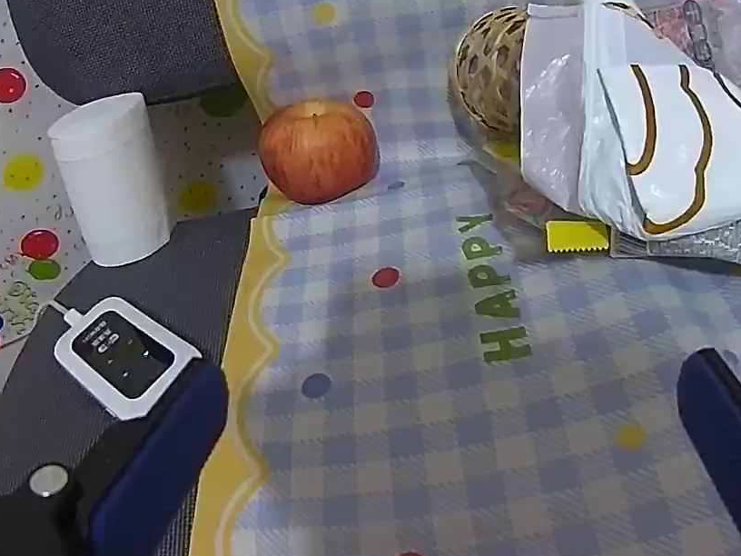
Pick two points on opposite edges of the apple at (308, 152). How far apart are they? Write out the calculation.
Real size ≈ 8.1 cm
Edge pixels: (263, 168), (374, 131)
Size in pixels = √((374 − 263)² + (168 − 131)²) = 117 px
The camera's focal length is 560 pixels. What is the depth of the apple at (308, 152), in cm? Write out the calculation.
Depth = focal length × real size ÷ size in pixels = 560 × 8.1 ÷ 117 = 38.8 cm
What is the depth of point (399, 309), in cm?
29.6
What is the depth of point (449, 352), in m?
0.27
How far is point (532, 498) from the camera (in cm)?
20.2
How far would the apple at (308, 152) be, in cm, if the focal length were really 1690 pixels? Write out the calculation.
Depth = focal length × real size ÷ size in pixels = 1690 × 8.1 ÷ 117 = 117.0 cm
